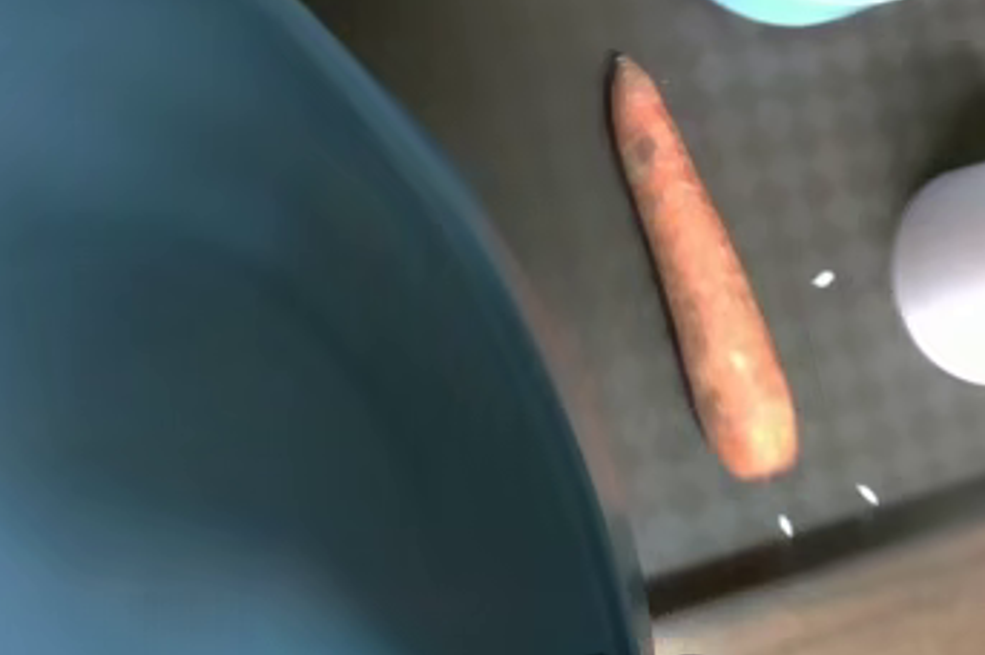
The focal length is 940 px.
Query: For this image, determine the depth of the carrot at (736, 389). (in inches) Don't use digits.
Result: Eleven inches
Query: How far does the carrot at (736, 389) extend at its longest, in inches? Don't use digits.
Result: Five inches
Query: What's the grasp width for the carrot at (736, 389), in inches? Don't use digits.
Result: One inch
